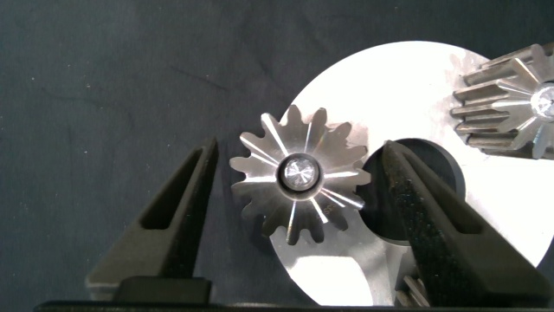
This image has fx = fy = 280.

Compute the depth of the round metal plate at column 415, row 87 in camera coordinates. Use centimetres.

~12.9 centimeters

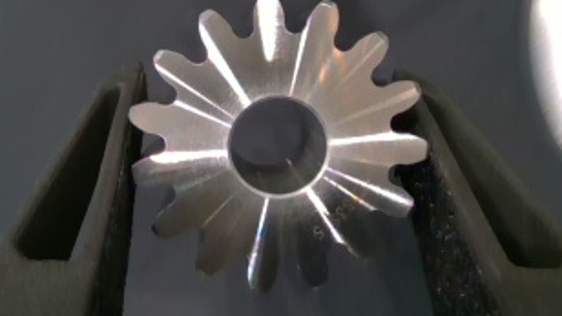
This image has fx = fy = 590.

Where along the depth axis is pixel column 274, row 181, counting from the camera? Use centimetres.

~10.4 centimeters

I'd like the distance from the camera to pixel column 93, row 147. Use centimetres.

~9.4 centimeters

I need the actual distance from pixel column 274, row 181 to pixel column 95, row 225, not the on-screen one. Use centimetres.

~3.5 centimeters

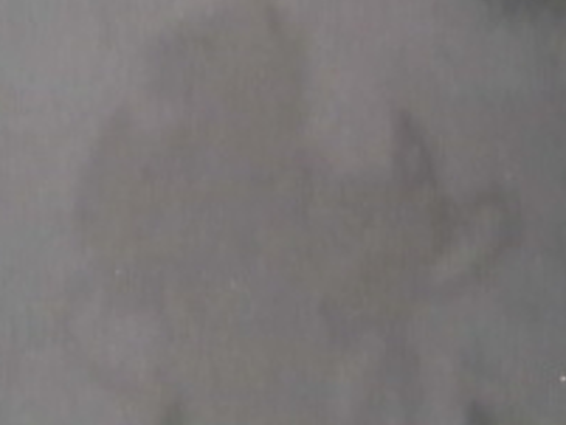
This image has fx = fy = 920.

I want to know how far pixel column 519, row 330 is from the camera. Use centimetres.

~32.8 centimeters

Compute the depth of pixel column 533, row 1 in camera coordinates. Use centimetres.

~36.0 centimeters

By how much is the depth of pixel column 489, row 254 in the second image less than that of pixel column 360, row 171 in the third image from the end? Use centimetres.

2.4 centimeters

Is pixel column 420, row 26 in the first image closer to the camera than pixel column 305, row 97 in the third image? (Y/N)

Y

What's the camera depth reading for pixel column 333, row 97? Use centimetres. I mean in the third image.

~35.3 centimeters

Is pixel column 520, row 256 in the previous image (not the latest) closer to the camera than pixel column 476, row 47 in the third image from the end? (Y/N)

Y

